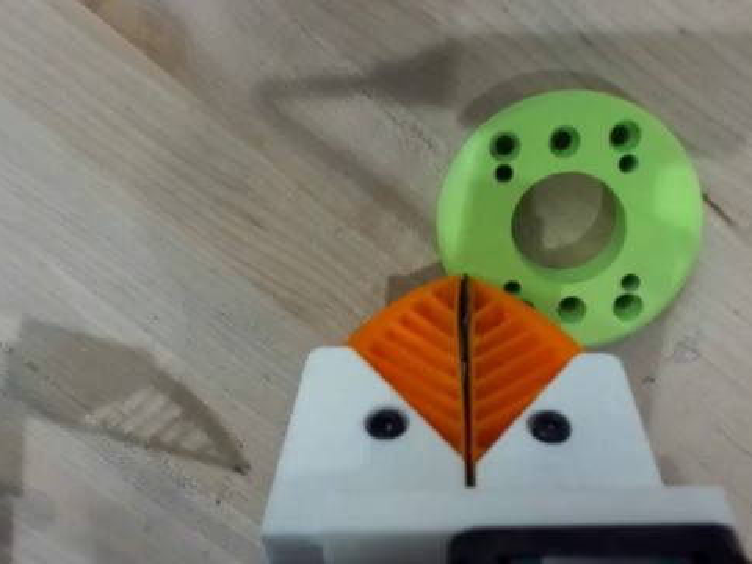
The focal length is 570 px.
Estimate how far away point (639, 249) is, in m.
0.19
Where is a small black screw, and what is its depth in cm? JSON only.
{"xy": [547, 422], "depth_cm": 13.9}
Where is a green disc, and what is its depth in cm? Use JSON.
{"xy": [602, 296], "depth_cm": 19.9}
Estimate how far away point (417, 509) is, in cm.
10.5
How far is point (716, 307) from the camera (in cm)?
21.7
